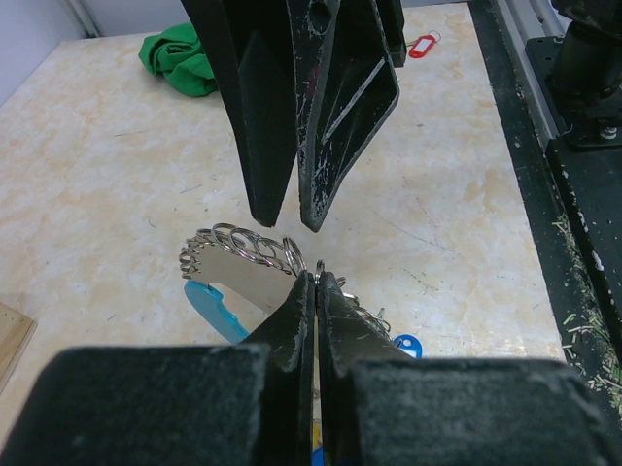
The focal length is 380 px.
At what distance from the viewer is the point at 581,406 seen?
31 mm

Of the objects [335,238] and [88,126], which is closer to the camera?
[335,238]

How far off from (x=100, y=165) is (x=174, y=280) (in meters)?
0.215

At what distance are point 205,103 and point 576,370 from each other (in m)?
0.491

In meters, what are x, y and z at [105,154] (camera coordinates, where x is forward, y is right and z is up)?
(0.469, -0.262, 0.098)

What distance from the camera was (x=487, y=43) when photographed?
0.515 meters

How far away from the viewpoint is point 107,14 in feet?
2.344

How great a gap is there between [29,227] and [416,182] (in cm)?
41.7

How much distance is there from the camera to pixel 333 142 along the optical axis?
0.159m

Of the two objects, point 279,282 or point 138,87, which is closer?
point 279,282

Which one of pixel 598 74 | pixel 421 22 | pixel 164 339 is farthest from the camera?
pixel 421 22

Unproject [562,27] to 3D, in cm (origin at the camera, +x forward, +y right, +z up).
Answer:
(48.8, 32.0, 26.8)

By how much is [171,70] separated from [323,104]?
0.451 metres

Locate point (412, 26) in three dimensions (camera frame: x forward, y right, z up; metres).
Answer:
(0.548, 0.141, 0.301)

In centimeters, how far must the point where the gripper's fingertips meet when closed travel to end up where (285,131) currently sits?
7.5

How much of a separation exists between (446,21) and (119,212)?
1.670ft

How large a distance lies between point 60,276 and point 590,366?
459mm

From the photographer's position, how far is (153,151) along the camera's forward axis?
0.458 meters

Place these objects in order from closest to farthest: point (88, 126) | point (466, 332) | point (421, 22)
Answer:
point (466, 332)
point (88, 126)
point (421, 22)

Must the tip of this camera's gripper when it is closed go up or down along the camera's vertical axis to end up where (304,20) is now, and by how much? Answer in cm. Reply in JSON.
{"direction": "up", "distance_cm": 9.1}

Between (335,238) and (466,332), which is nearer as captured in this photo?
(466,332)

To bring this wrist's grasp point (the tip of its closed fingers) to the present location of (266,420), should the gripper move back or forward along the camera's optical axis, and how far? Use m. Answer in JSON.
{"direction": "back", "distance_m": 0.108}

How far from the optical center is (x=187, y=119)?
0.489 m

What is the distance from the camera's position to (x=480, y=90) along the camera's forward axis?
1.451 ft

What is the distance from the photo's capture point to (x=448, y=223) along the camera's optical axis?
340 mm

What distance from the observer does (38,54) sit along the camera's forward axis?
0.644 metres

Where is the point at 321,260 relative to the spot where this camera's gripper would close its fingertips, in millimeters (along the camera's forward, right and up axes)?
(181, 4, -4)
